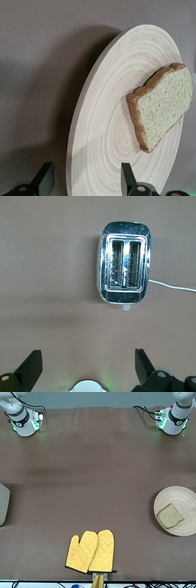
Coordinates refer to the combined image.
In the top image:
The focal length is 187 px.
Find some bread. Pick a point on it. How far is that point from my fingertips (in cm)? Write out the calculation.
Where the fingertips would meet: pixel (86, 178), depth ≈ 16.4 cm
Bread: pixel (161, 106), depth ≈ 31.0 cm
Forward = object depth - fingertip depth = 31.0 - 16.4 = 14.6 cm
Right of the fingertips ≈ 11.6 cm
Down from the fingertips ≈ -6.5 cm
Distance = √(forward² + right² + down²) = √(14.6² + 11.6² + (-6.5)²) = 19.7 cm
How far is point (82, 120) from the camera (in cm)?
17.6
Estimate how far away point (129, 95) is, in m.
0.272
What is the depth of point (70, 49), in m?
0.204
